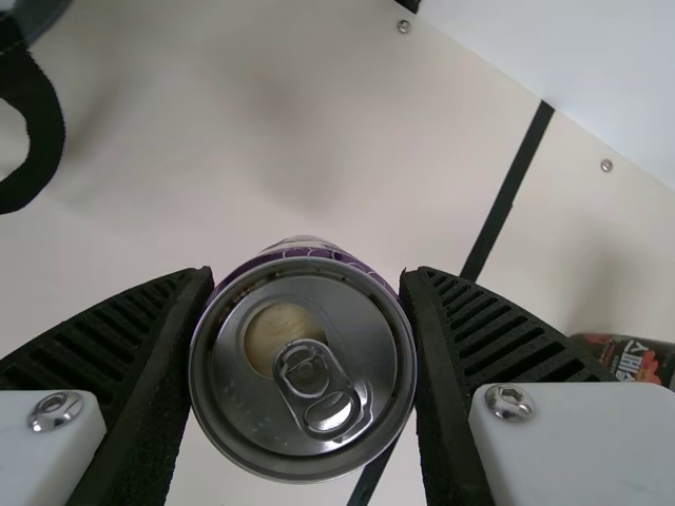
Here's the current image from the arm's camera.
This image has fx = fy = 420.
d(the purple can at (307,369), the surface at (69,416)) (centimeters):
4.7
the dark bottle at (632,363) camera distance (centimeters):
32.9
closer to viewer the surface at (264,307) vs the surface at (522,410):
surface at (522,410)
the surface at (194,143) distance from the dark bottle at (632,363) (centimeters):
40.2
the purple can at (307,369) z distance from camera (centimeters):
9.4
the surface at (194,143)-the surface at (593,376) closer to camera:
surface at (593,376)
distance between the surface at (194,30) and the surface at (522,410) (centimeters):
39.6
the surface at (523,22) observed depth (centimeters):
35.0
